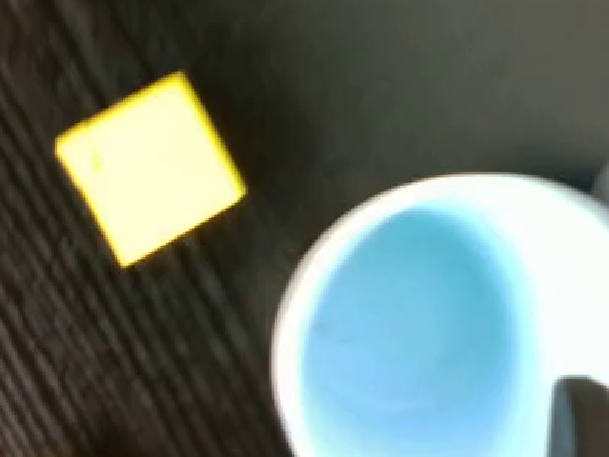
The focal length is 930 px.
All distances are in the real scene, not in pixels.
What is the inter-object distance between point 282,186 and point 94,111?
0.07 metres

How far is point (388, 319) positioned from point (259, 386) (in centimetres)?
4.9

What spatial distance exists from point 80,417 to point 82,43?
0.12 m

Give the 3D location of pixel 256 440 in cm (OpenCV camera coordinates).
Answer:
(-1.6, 7.0, 31.3)

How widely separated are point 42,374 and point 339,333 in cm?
9.5

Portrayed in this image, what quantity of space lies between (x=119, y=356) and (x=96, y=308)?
1.7cm

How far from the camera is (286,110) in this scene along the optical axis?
30.7cm

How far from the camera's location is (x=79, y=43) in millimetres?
296

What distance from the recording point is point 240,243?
0.31m

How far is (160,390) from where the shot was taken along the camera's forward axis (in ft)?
1.01

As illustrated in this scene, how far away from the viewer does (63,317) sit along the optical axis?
30.1cm

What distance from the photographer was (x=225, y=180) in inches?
10.43

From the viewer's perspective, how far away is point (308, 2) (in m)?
0.30

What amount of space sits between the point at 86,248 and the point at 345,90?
0.10m

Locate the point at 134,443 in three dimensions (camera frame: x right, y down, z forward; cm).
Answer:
(-5.5, 6.9, 30.7)

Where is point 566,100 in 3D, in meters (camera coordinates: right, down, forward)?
(0.091, -0.045, 0.320)

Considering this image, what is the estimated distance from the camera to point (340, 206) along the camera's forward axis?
311mm

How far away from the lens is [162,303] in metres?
0.30
